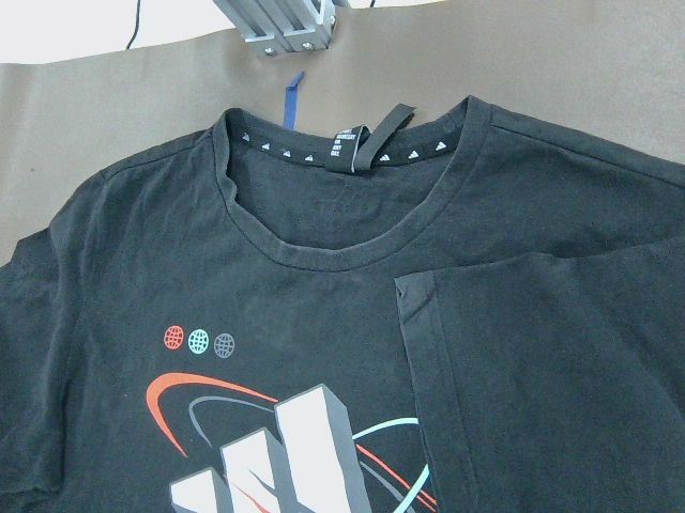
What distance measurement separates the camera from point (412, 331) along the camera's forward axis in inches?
12.18

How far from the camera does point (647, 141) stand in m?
0.286

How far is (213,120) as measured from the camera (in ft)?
1.334

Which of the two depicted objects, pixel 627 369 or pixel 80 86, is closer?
pixel 627 369

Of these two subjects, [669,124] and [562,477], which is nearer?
[562,477]

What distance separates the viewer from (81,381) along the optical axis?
0.397m

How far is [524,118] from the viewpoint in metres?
0.306

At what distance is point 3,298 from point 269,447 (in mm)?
305

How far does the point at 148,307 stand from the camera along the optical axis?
15.35 inches

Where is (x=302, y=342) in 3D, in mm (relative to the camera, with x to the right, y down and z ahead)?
(-28, 60, 337)

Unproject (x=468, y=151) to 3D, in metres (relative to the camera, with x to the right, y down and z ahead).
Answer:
(0.079, -0.066, 0.313)

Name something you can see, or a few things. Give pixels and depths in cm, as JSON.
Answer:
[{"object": "collar", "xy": [343, 251], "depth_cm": 33.6}]

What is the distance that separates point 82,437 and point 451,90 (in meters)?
0.378

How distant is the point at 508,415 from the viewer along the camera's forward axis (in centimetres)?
27.7

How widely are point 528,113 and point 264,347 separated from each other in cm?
23.4

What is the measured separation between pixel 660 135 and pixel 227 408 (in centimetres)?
32.4

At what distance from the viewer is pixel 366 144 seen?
1.120 ft

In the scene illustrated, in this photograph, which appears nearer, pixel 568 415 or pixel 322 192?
pixel 568 415
